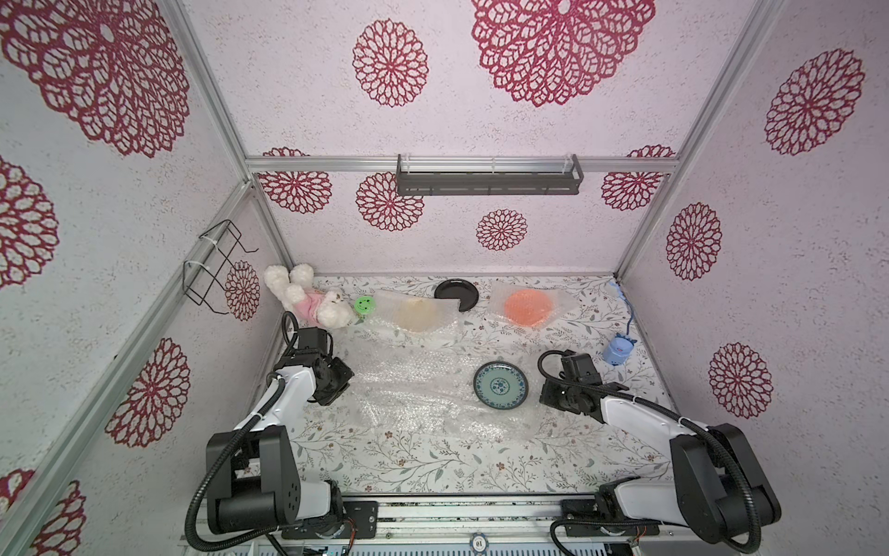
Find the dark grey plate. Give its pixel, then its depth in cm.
(455, 287), 118.0 cm
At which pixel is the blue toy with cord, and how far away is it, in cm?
(619, 349), 95.6 cm
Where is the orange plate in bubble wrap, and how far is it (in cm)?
(532, 304), 110.8 cm
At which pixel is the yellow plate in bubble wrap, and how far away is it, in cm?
(409, 312), 108.8 cm
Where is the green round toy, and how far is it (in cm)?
(365, 305), 109.1 cm
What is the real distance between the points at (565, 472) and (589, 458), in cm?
7.3
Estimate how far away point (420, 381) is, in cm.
95.8
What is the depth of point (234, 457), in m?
0.453
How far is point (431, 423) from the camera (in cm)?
87.6
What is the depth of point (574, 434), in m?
0.875
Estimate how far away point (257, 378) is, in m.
1.032
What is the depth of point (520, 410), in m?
0.897
